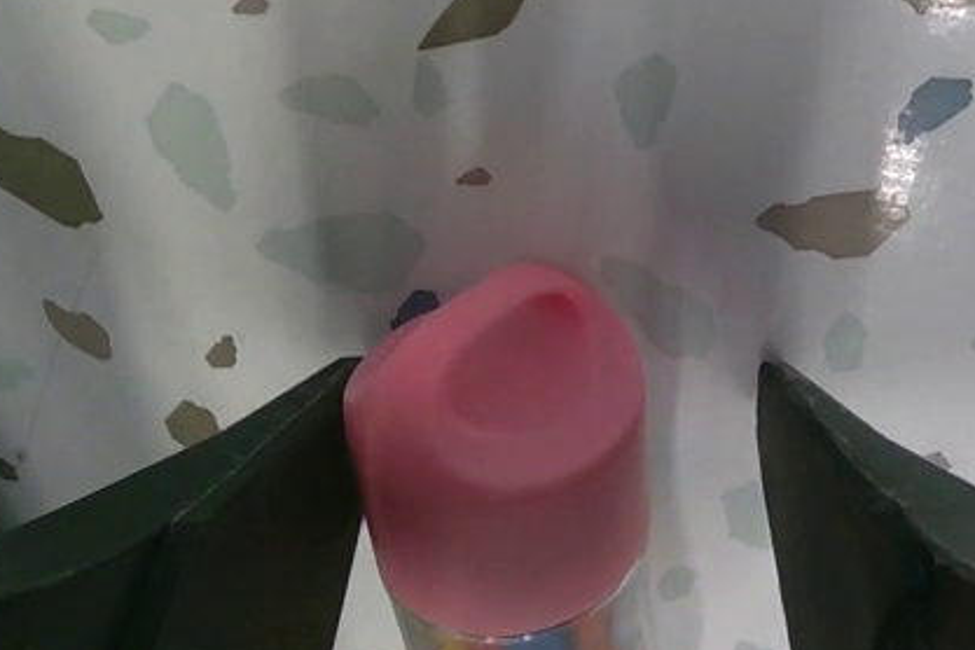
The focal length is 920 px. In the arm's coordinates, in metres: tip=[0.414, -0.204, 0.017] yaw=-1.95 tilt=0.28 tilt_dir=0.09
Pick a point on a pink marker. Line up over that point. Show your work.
Pink marker: at (494, 415)
Going straight down, the gripper lands at: (565, 373)
Gap right in the image ~ -0.004 m
Gap up in the image ~ 0.020 m, ignoring height (the point only appears below the landing spot because of the viewpoint)
Image right, in the arm's axes = (cos(yaw), sin(yaw)) = (cos(-1.95), sin(-1.95)) = (-0.370, -0.929)
Image up, in the arm's axes = (-sin(yaw), cos(yaw)) = (0.929, -0.370)
Move = gap right * image right + gap up * image up = -0.004 * (-0.370, -0.929) + 0.020 * (0.929, -0.370) = (0.020, -0.004) m
New position = tip + move = (0.414, -0.204) + (0.020, -0.004) = (0.434, -0.208) m
Length of the move = sqrt(0.020**2 + (-0.004)**2) = 0.02040 m
Already lined up (within 0.02 m)? 0.02040 >= 0.02, so no
